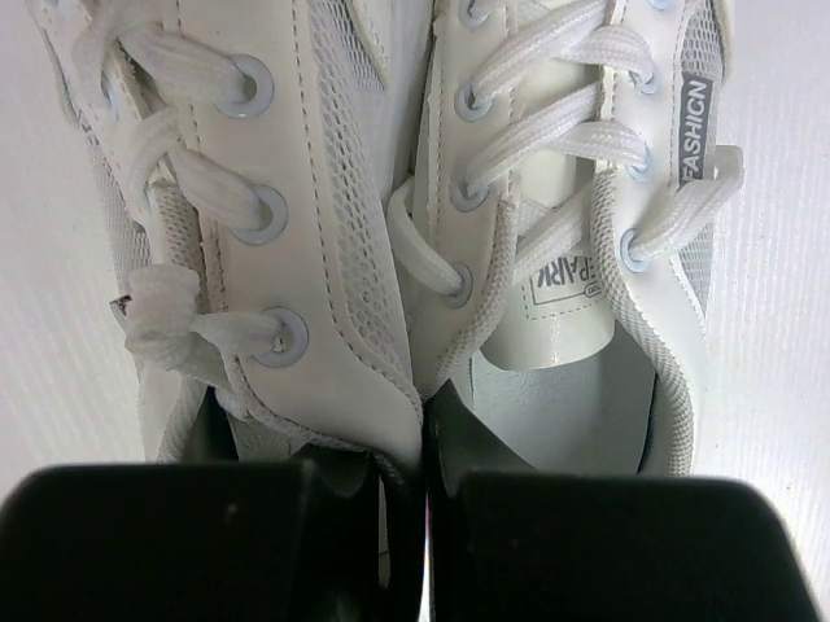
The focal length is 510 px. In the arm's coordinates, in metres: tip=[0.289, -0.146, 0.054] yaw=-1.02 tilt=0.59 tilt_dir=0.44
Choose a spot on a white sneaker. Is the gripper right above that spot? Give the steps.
White sneaker: pixel (568, 123)
Spot straight below the gripper: (398, 330)
Error right in the image: about 0.028 m
Error up in the image: about 0.067 m
Image right, in the arm's axes = (cos(yaw), sin(yaw)) = (cos(-1.02), sin(-1.02)) = (0.523, -0.852)
Image up, in the arm's axes = (-sin(yaw), cos(yaw)) = (0.852, 0.523)
Move = error right * image right + error up * image up = 0.028 * (0.523, -0.852) + 0.067 * (0.852, 0.523) = (0.072, 0.011) m
Target = tip + move = (0.289, -0.146) + (0.072, 0.011) = (0.361, -0.135) m
Length of the move = sqrt(0.072^2 + 0.011^2) = 0.073 m
Lined up (within 0.02 m)? 0.073 >= 0.02, so no
